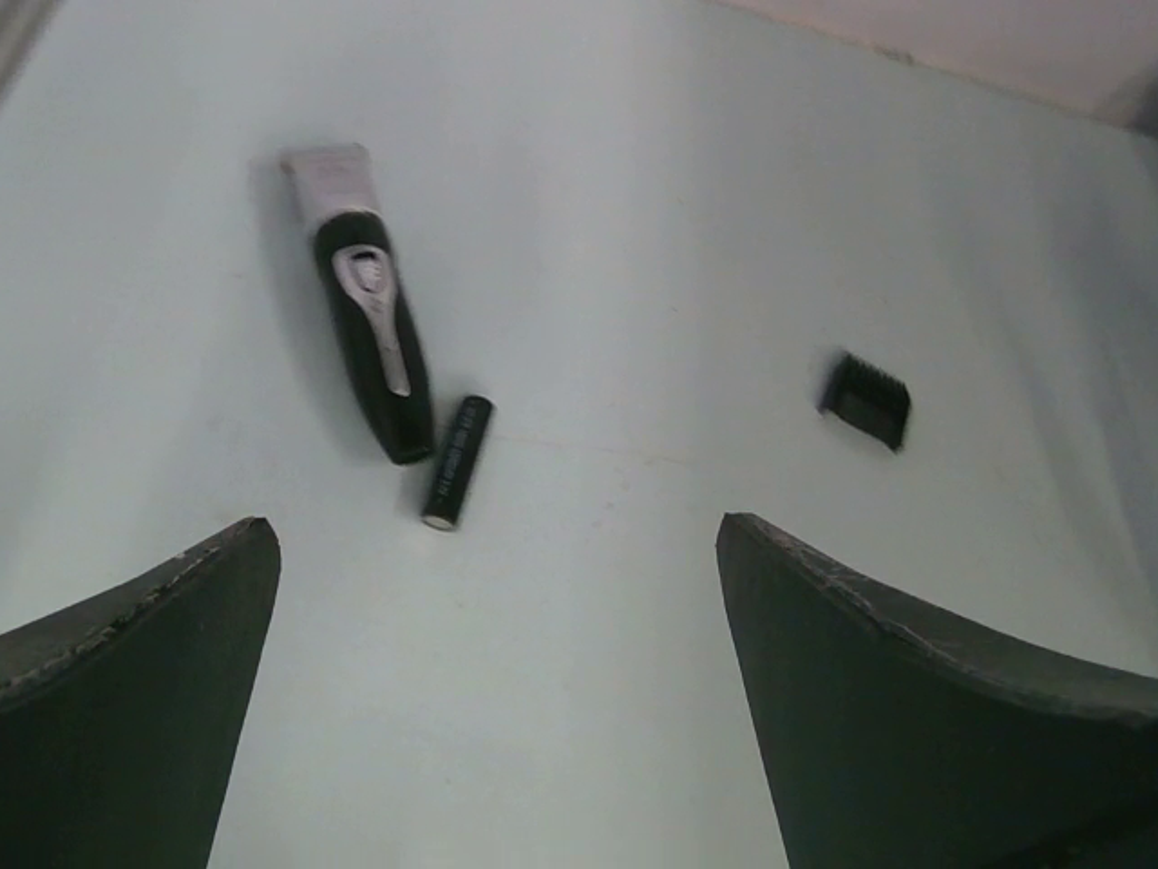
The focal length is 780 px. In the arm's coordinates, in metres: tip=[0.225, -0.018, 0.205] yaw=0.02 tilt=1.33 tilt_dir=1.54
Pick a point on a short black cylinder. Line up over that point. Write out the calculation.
Short black cylinder: pixel (467, 429)
Going straight down, the gripper lands at: (400, 688)
Offset right in the picture ≈ 0.023 m
Offset up in the picture ≈ 0.117 m
Picture right, in the arm's axes = (cos(yaw), sin(yaw)) = (cos(0.02), sin(0.02)) = (1.000, 0.020)
Picture up, in the arm's axes = (-sin(yaw), cos(yaw)) = (-0.020, 1.000)
Move = offset right * picture right + offset up * picture up = 0.023 * (1.000, 0.020) + 0.117 * (-0.020, 1.000) = (0.021, 0.117) m
Target = tip + move = (0.225, -0.018) + (0.021, 0.117) = (0.246, 0.099) m
Distance to move = sqrt(0.021^2 + 0.117^2) = 0.119 m
Lined up already (within 0.02 m)? 0.119 >= 0.02, so no
